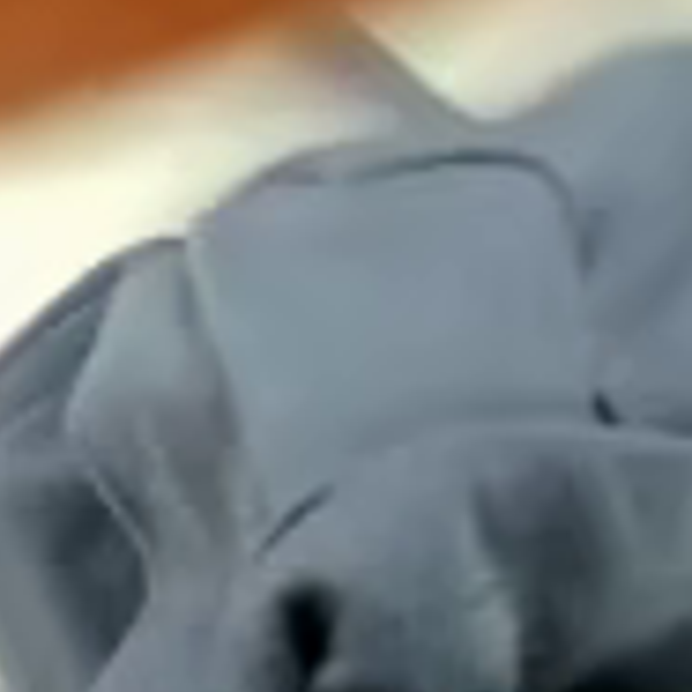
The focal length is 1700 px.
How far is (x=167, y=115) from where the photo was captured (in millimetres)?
461

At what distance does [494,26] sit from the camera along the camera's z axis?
0.434 m

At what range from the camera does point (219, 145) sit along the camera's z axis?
45.3 centimetres

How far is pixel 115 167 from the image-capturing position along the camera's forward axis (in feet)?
1.512

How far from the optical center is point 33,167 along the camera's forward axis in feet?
1.536

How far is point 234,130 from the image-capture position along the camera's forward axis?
452 mm

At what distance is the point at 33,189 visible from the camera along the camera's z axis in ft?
1.527
